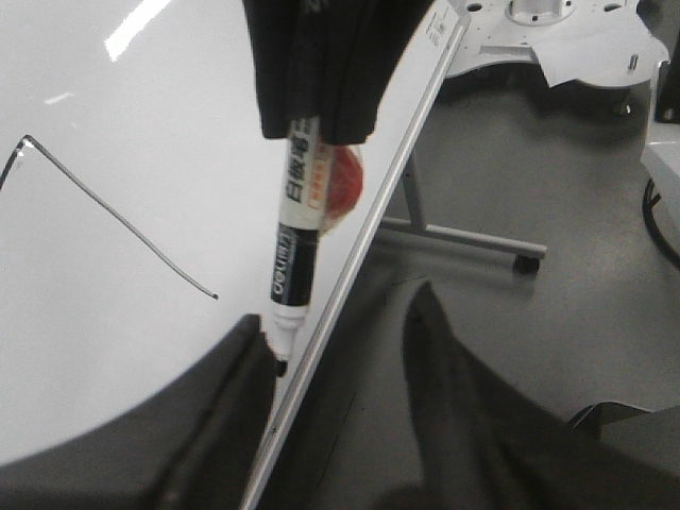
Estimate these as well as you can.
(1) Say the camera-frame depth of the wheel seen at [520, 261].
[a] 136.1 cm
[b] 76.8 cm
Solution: a
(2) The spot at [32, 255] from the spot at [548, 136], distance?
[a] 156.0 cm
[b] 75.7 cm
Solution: a
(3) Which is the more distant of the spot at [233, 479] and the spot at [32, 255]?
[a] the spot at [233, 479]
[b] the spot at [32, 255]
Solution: b
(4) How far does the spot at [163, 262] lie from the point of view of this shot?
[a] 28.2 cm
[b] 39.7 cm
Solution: b
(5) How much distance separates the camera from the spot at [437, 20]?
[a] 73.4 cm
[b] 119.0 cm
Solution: a
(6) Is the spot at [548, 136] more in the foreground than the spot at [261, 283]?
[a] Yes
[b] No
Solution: b
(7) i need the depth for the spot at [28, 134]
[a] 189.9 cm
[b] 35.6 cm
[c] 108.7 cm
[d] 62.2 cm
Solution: b
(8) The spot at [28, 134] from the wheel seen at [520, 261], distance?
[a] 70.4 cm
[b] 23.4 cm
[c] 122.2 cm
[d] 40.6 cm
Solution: c
